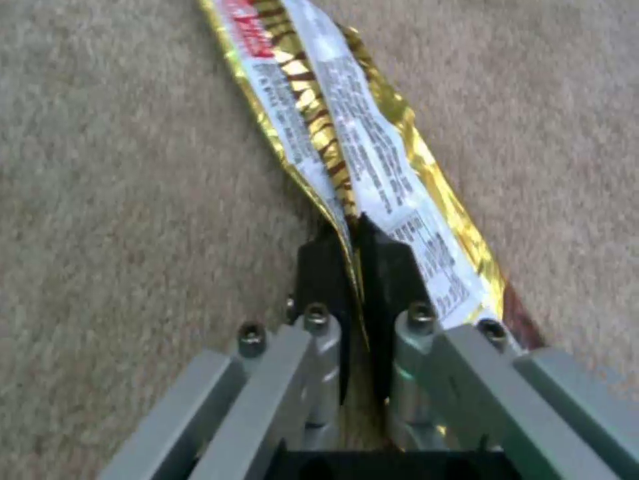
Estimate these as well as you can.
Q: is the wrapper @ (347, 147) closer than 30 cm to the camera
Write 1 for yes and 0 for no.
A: 1
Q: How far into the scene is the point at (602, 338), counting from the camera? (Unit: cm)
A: 14 cm
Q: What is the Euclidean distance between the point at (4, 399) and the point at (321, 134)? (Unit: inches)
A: 4 in
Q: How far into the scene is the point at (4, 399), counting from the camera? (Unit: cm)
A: 9 cm
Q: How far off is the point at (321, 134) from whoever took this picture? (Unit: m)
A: 0.13 m
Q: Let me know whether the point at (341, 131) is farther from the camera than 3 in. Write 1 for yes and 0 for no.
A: 1
